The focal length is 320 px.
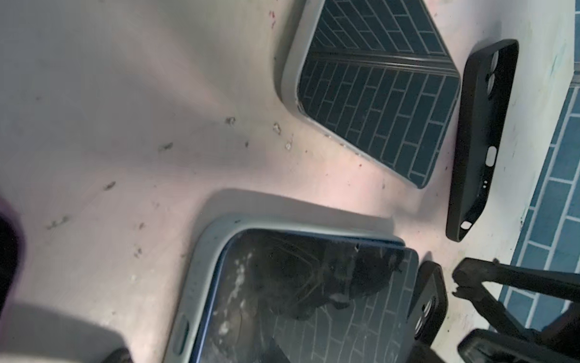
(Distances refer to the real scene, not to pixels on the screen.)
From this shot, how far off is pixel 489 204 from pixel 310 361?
1.122ft

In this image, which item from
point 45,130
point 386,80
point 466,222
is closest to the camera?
point 45,130

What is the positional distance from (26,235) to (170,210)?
3.4 centimetres

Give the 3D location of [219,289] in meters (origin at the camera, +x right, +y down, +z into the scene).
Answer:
(-0.022, 0.031, 0.098)

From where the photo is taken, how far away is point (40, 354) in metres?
0.077

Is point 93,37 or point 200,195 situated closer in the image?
point 93,37

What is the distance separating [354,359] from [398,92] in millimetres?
129

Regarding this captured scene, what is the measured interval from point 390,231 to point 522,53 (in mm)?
256

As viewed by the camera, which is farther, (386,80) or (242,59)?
(386,80)

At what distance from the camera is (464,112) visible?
0.809 ft

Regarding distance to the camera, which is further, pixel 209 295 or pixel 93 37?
pixel 209 295

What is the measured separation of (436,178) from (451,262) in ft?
0.412

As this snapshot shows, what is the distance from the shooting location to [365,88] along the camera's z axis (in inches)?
5.49

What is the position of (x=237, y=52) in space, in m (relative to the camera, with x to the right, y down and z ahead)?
(-0.016, -0.037, 0.097)

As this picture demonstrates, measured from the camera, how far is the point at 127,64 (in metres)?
0.075

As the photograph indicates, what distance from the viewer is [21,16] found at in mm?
60

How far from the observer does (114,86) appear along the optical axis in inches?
2.93

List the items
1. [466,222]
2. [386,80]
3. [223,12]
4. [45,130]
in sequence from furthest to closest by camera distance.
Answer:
1. [466,222]
2. [386,80]
3. [223,12]
4. [45,130]

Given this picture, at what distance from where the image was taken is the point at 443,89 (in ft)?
0.635

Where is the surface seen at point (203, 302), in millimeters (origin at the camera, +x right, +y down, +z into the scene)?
(-27, 34, 97)

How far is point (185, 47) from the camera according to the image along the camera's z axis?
8.5 cm

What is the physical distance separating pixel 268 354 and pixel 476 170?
0.262m

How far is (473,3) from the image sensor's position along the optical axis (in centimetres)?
21.9
